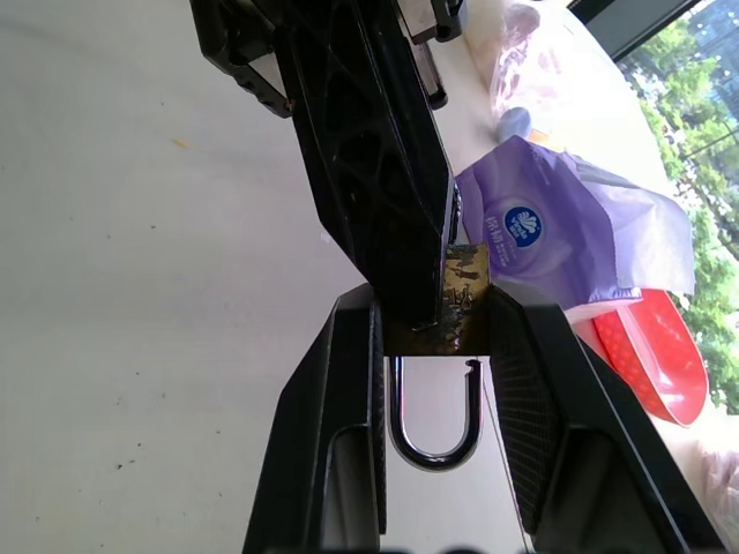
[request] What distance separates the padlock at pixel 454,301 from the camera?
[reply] About 92 mm.
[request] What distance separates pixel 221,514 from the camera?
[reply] About 152 mm.
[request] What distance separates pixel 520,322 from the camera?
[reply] About 74 mm.
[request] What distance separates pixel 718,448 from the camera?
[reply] About 336 mm.
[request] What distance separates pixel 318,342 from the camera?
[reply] About 74 mm.
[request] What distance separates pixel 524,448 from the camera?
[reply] About 71 mm.
